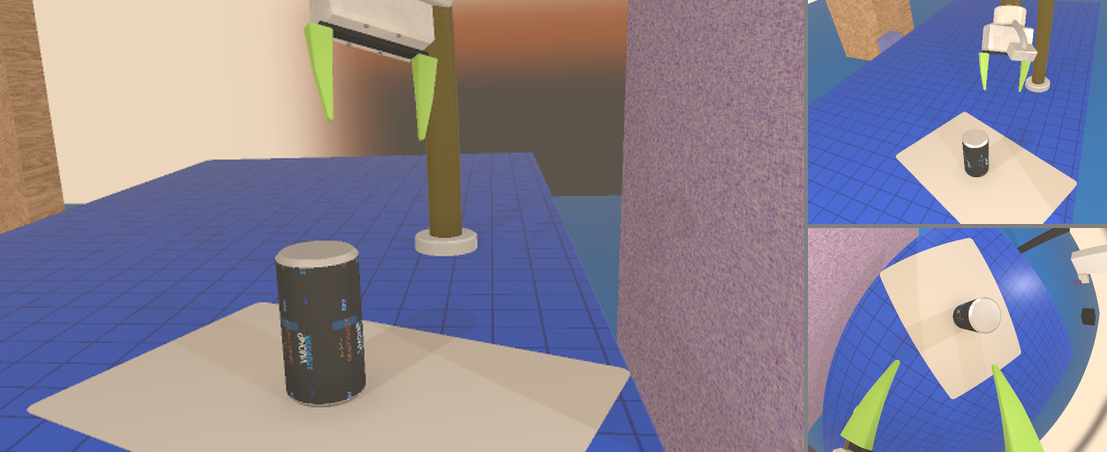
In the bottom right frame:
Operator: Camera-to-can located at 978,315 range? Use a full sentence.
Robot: Looking through the camera, the can located at 978,315 is about 20.3 centimetres away.
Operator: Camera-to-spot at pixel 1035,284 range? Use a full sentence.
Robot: Looking through the camera, the spot at pixel 1035,284 is about 37.7 centimetres away.
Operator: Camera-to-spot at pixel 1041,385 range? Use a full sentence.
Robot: Looking through the camera, the spot at pixel 1041,385 is about 48.6 centimetres away.
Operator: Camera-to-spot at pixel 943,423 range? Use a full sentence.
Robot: Looking through the camera, the spot at pixel 943,423 is about 36.6 centimetres away.
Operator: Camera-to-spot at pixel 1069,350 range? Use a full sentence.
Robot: Looking through the camera, the spot at pixel 1069,350 is about 53.2 centimetres away.
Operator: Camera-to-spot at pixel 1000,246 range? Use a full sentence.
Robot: Looking through the camera, the spot at pixel 1000,246 is about 31.6 centimetres away.
